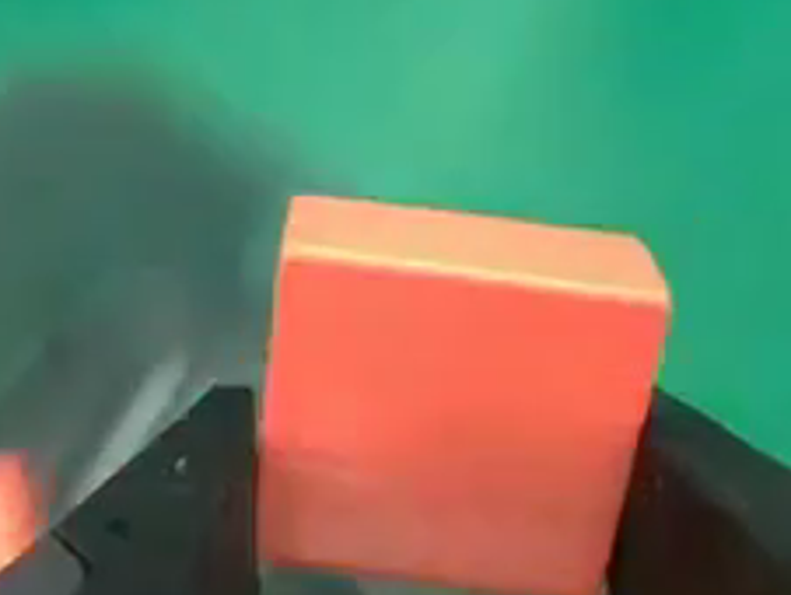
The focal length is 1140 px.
How wide is the red block, so I know how far to open the claw? (Unit: metres) Tell me briefly.
The real-world width of the red block is close to 0.030 metres.
